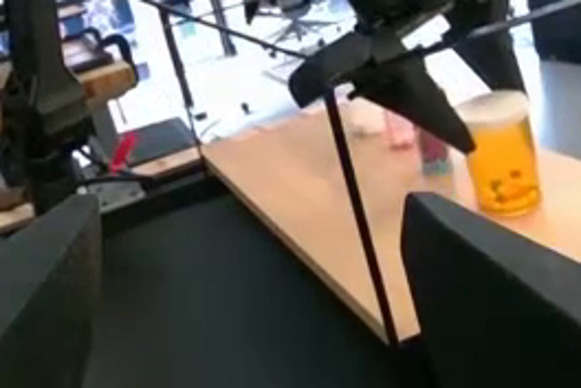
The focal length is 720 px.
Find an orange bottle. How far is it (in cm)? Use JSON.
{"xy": [500, 159], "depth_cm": 42.7}
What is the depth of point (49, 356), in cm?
7.9
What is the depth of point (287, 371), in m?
0.421
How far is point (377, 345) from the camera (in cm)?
41.9
